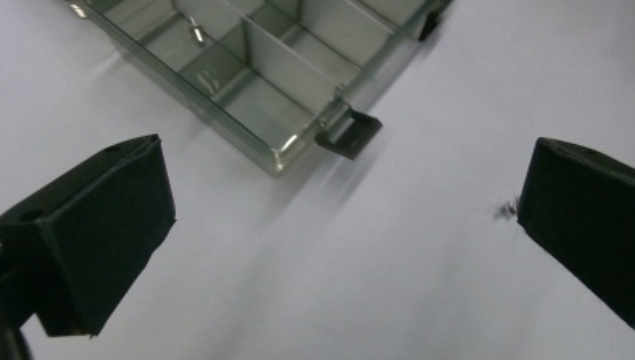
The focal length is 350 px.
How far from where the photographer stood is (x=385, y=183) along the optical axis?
208 mm

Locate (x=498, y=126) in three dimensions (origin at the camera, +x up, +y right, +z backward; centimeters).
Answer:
(3.6, 12.2, -23.1)

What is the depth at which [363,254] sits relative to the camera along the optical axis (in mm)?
192

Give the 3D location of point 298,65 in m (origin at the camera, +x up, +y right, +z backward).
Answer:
(0.060, -0.010, -0.185)

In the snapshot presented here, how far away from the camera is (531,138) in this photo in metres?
0.232

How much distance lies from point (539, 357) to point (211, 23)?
0.266 m

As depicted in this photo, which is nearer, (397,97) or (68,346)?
(68,346)

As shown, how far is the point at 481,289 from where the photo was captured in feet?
0.633

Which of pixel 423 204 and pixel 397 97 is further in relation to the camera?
pixel 397 97

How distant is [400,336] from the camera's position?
0.589 ft

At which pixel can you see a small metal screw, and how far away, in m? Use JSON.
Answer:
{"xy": [195, 29], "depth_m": 0.225}

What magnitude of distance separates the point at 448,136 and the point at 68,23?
24.7 cm

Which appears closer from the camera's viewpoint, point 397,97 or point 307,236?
point 307,236

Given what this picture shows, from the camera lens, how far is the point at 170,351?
0.165 meters

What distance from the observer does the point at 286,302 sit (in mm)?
179

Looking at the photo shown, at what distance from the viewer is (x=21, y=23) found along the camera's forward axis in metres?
0.213

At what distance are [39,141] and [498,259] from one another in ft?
0.866

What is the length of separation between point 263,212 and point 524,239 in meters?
0.156
